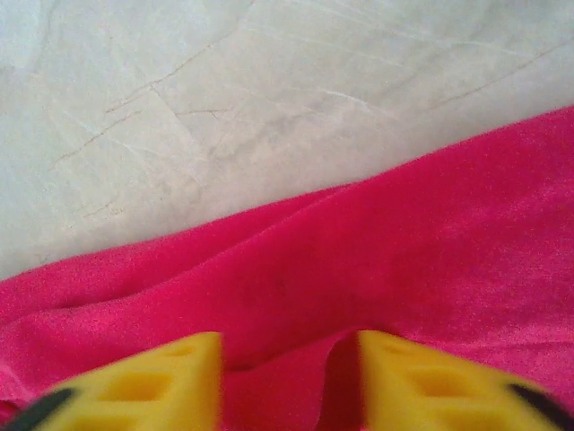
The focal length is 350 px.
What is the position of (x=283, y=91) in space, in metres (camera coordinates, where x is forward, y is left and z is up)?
(0.124, 0.000, 0.044)

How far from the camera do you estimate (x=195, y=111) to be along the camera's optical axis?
0.14 metres

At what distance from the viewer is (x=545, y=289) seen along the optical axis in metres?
0.09

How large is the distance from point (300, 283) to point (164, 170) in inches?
3.14

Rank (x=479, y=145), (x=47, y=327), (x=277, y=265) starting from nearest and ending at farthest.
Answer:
(x=479, y=145) < (x=277, y=265) < (x=47, y=327)

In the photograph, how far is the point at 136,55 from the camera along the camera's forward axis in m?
0.15

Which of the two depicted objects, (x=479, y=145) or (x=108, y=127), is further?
(x=108, y=127)

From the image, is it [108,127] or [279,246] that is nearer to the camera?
[279,246]

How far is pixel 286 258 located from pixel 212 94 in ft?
0.23

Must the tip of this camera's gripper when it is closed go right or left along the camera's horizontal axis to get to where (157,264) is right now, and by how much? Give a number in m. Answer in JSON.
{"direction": "left", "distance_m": 0.052}

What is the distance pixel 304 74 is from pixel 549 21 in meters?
0.07

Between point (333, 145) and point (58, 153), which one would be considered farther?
point (58, 153)

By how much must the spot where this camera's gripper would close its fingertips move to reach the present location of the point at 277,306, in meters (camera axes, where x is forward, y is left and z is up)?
(0.024, 0.003, 0.005)

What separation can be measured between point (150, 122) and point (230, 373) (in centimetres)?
10.6

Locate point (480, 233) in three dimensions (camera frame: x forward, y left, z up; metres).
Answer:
(0.094, -0.053, -0.004)

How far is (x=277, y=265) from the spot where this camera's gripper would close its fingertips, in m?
0.03

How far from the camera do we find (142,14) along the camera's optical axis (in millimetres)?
141

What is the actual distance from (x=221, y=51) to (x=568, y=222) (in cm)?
12.1

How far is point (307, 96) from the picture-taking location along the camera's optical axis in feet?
0.40

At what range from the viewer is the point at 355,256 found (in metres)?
0.11

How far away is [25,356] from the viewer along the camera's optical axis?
154 mm

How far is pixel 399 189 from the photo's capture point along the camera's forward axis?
0.328ft

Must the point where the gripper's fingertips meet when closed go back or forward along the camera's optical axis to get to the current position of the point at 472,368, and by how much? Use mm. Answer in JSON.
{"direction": "back", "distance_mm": 24}

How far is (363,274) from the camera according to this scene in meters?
0.11

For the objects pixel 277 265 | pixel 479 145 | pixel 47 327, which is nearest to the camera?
pixel 479 145

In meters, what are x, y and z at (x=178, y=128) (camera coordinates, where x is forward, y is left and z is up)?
(0.145, 0.043, 0.036)

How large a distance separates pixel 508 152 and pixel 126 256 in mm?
142
